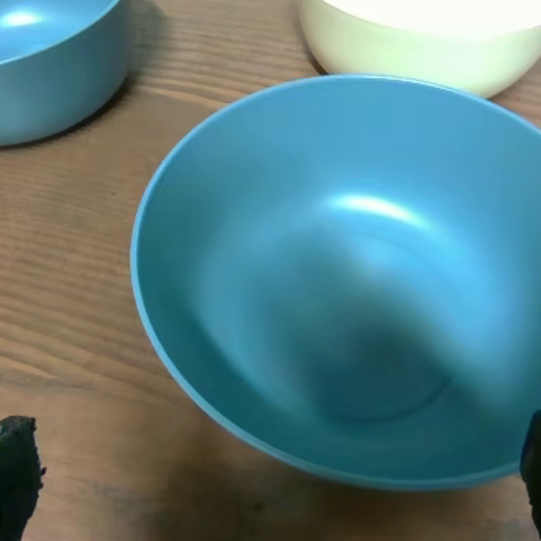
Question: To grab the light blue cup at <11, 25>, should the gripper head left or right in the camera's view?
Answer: left

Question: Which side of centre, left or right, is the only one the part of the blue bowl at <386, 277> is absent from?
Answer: left

